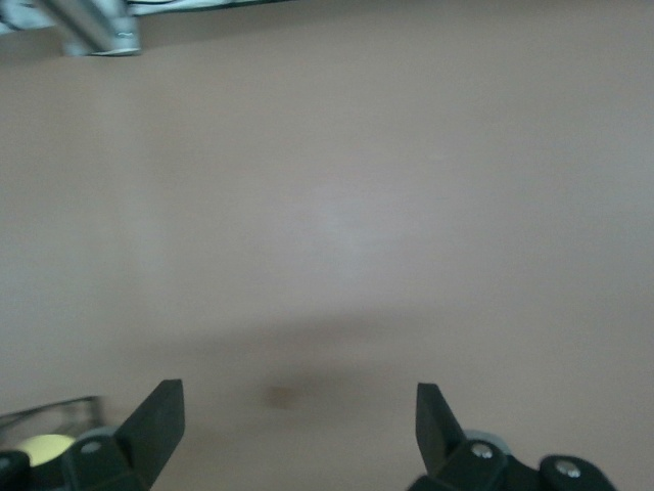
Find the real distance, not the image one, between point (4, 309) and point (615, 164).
Close to 0.721 meters.
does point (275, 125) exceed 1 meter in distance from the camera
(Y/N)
N.
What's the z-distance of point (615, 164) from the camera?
About 0.457 meters.
